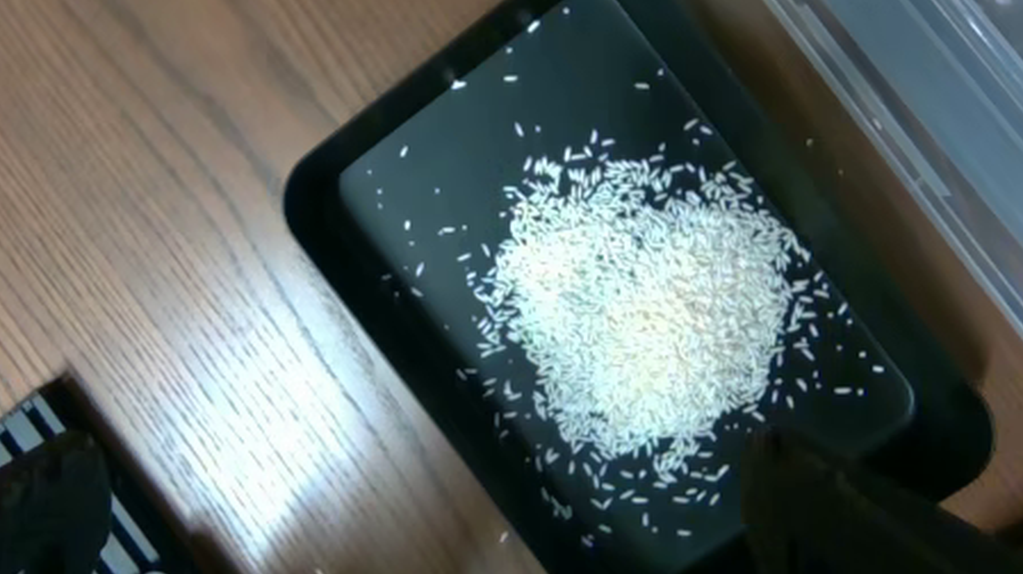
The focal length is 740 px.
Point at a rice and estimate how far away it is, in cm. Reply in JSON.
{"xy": [652, 308], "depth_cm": 34.4}
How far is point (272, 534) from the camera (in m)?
0.378
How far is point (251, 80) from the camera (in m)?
0.365
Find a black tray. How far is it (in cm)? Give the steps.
Position in the image: (367, 183)
Opposite edges: (457, 450), (814, 182)
Apparent size = √((814 - 457)² + (450 - 182)²) = 446 px
True size ≈ 20.5 cm
Distance from the camera = focal length · true size / apparent size = 740 · 20.5 / 446 = 34.0 cm
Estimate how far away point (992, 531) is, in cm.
33.4
